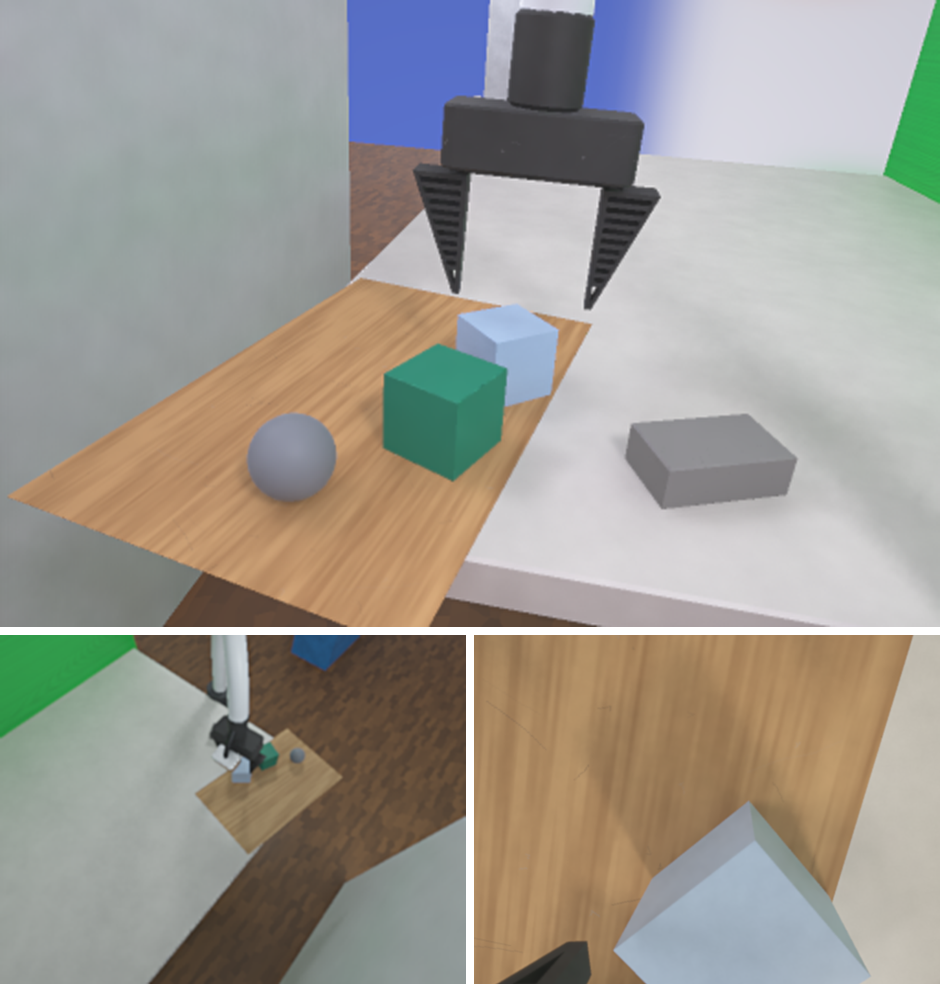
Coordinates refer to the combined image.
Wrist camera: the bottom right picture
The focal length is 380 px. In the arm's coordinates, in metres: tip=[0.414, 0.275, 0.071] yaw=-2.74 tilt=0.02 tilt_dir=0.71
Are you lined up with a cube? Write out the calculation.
Cube: pixel (741, 935)
Spot straight below the gripper: (769, 925)
Gap right in the image ≈ -0.008 m
Gap up in the image ≈ -0.003 m
Image right, in the arm's axes = (cos(yaw), sin(yaw)) = (cos(-2.74), sin(-2.74)) = (-0.920, -0.391)
Image up, in the arm's axes = (-sin(yaw), cos(yaw)) = (0.391, -0.920)
Move = gap right × image right + gap up × image up = -0.008 × (-0.920, -0.391) + (-0.003) × (0.391, -0.920) = (0.006, 0.006) m
Target = tip + move = (0.414, 0.275) + (0.006, 0.006) = (0.420, 0.281) m
Length of the move = √(0.006² + 0.006²) = 0.008 m
Lined up (within 0.02 m)? 0.008 < 0.02, so yes
